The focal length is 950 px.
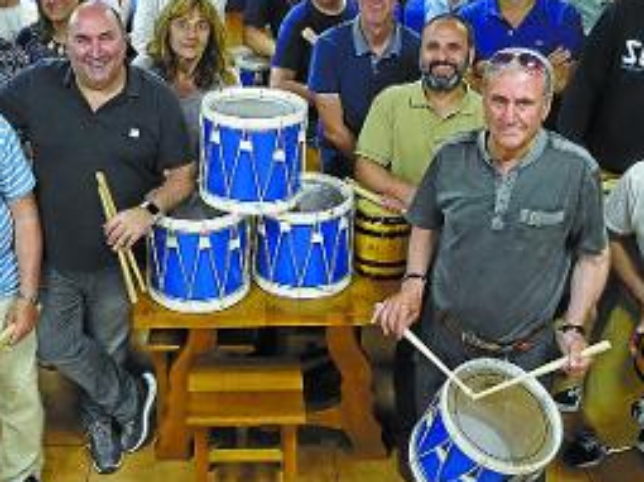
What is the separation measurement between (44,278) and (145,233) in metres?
0.52

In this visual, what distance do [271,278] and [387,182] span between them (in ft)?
1.77

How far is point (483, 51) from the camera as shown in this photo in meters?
4.22

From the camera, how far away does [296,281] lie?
10.7 feet

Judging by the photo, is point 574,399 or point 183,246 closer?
point 183,246

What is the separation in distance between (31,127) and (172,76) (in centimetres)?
75

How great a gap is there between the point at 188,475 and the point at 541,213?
1751mm

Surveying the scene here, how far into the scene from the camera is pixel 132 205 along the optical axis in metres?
3.35

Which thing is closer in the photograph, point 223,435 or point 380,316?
point 380,316

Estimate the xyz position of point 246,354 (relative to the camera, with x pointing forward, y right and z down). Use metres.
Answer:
(4.17, -0.34, 0.50)

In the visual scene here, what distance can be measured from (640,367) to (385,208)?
37.6 inches

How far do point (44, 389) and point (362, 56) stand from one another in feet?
6.58

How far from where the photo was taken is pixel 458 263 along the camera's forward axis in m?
3.00

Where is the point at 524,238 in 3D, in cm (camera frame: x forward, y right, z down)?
(291, 60, -1)

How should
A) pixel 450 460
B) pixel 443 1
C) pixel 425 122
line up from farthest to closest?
pixel 443 1, pixel 425 122, pixel 450 460

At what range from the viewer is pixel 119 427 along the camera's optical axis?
3.85 m

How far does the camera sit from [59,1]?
163 inches

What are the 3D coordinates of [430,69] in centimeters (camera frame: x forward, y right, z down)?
(331, 37, -59)

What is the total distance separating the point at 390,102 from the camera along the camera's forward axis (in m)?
3.40

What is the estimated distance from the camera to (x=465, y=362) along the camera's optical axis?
3.09 m

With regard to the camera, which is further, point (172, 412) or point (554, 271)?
point (172, 412)

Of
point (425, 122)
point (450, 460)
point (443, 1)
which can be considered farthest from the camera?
point (443, 1)

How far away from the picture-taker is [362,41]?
12.5 feet
